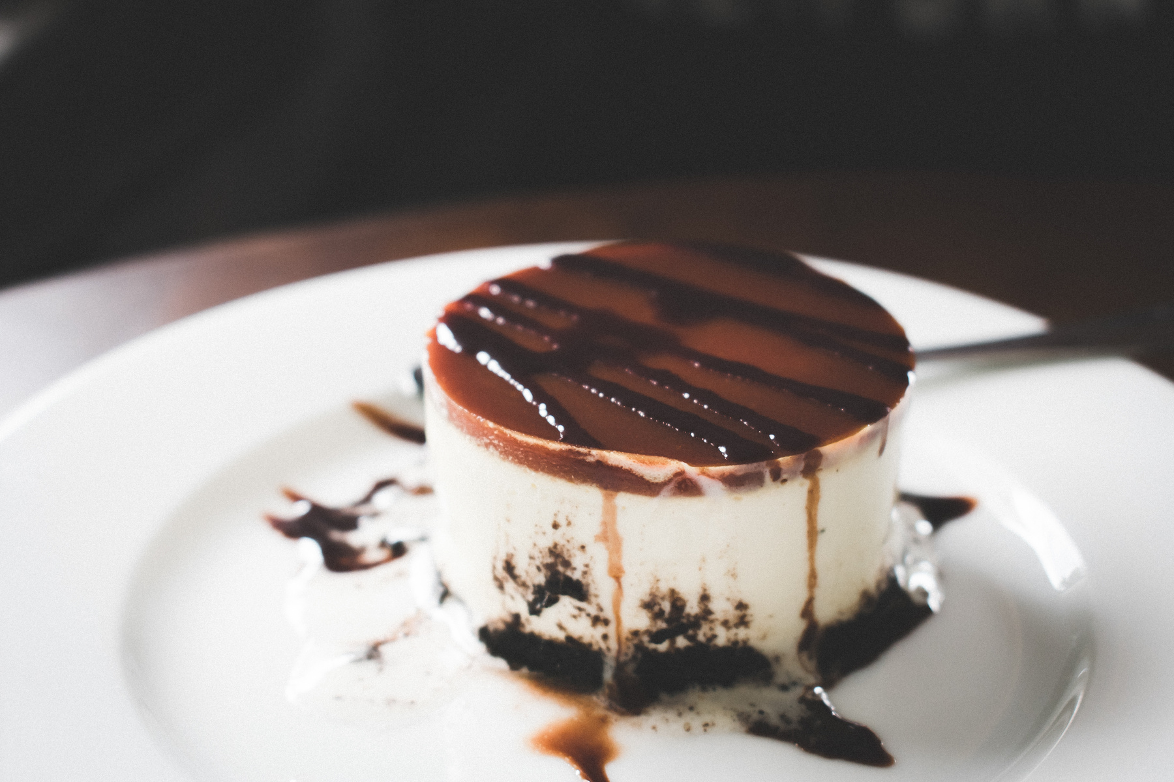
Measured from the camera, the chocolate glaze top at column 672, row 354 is 259mm away.
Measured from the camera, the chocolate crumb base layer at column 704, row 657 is 250mm away.
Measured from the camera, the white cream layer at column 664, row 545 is 242mm away.
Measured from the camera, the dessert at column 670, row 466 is 235mm away.
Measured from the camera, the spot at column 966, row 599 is 263mm away.
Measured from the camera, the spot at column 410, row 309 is 330mm away.
